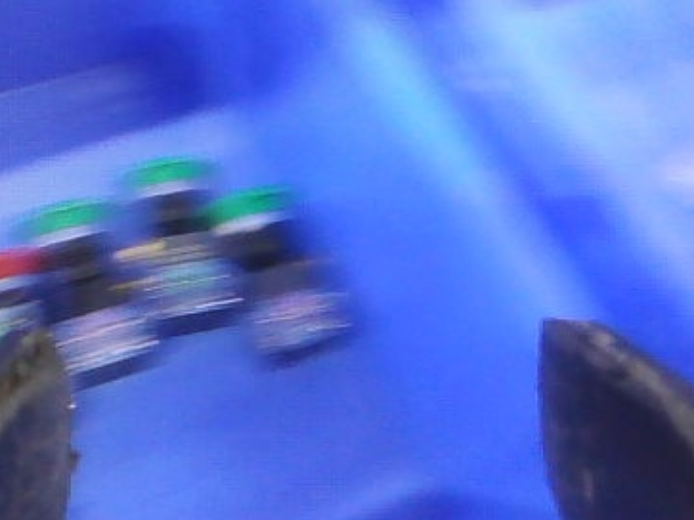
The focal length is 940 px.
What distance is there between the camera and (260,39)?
410mm

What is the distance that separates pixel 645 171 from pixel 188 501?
0.308 meters

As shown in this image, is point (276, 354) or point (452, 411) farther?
point (276, 354)

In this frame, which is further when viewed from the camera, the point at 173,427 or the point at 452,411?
the point at 173,427

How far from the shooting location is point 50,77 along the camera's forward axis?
1.535 feet

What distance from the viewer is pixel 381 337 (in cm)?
41.4

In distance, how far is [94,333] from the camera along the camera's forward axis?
39.7 cm

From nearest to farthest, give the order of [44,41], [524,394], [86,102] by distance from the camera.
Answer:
[524,394]
[44,41]
[86,102]

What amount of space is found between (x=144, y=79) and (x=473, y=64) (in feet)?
0.673

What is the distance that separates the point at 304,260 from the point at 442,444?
99mm

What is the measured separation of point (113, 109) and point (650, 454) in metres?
0.423

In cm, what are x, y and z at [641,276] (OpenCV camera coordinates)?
(10.0, 0.5, 32.9)

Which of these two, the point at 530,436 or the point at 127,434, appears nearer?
the point at 530,436

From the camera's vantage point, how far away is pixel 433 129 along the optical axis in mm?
312

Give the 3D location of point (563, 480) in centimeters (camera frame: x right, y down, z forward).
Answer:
(2.5, 2.5, 11.3)

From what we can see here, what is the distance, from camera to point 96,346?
15.59 inches

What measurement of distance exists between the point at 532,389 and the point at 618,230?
2.52 inches

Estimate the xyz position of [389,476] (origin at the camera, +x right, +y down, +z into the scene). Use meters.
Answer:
(0.018, 0.094, 0.424)

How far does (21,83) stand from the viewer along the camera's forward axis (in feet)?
1.515

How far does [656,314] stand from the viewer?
331 mm

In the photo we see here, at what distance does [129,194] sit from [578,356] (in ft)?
1.232

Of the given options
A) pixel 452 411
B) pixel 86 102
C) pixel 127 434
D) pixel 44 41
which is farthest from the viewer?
pixel 86 102

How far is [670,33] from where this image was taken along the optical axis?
1.912ft
